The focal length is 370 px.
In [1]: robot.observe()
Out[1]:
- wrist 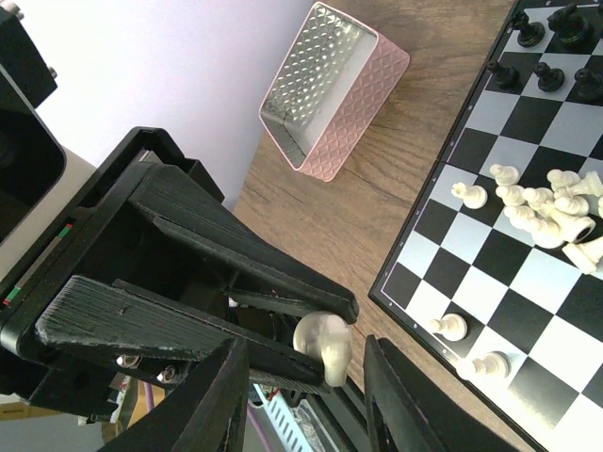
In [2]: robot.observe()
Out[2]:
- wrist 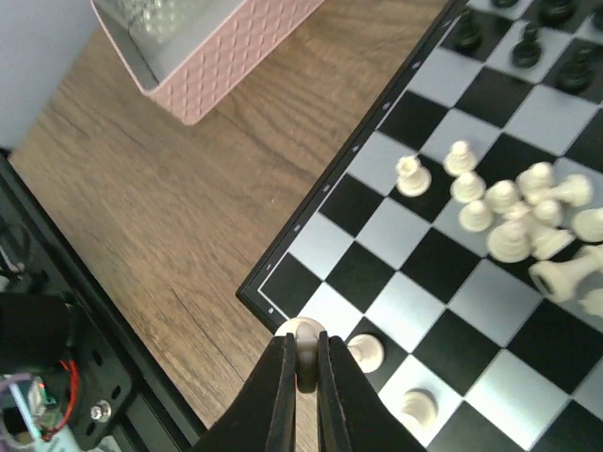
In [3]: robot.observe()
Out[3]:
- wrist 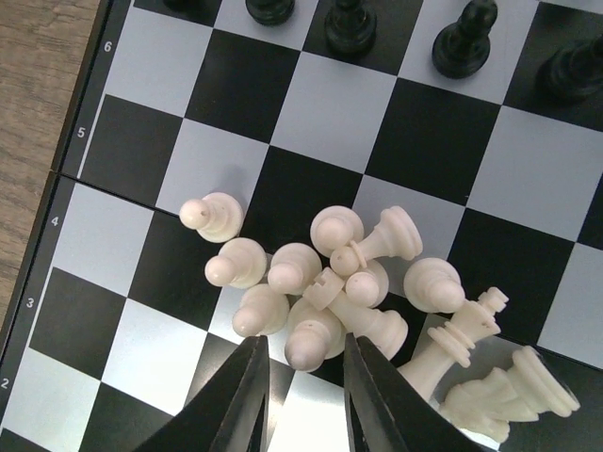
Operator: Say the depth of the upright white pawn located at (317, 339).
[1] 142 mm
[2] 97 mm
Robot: [2]
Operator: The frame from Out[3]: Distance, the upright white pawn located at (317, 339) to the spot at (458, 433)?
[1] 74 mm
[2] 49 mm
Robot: [2]
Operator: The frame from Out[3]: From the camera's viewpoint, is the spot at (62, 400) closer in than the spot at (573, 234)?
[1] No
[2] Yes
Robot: [1]
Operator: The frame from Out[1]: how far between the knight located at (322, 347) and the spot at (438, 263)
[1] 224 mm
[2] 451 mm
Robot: [1]
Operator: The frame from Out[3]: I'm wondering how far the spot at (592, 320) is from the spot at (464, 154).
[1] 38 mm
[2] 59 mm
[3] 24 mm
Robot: [2]
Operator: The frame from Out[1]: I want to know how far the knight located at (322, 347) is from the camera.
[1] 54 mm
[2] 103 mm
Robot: [2]
